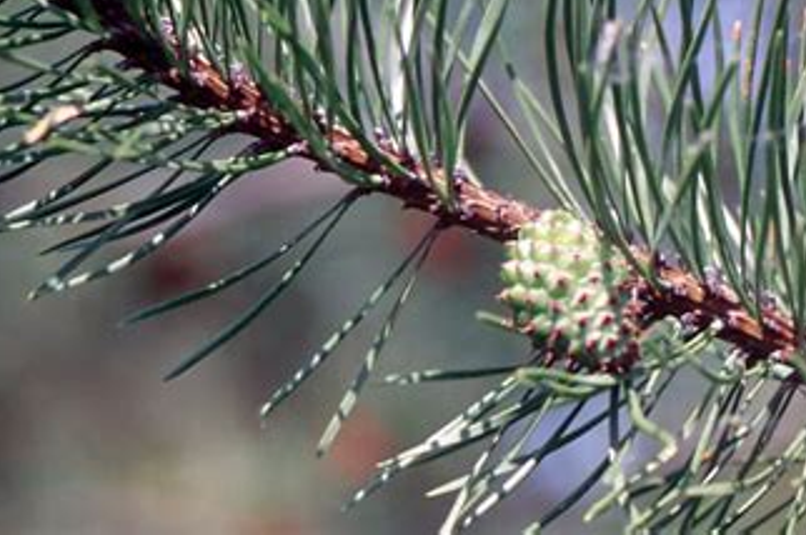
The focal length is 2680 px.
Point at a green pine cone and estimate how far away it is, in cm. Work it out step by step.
Pixel: (569, 293)
Endpoints: (531, 223), (612, 371)
Apparent size = sqrt((612 - 531)**2 + (371 - 223)**2) = 169 px
Physical size ~ 3.0 cm
Depth = focal length * physical size / apparent size = 2680 * 3.0 / 169 = 47.6 cm
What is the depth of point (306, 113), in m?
0.485
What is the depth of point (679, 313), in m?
0.500
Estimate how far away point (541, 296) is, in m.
0.480
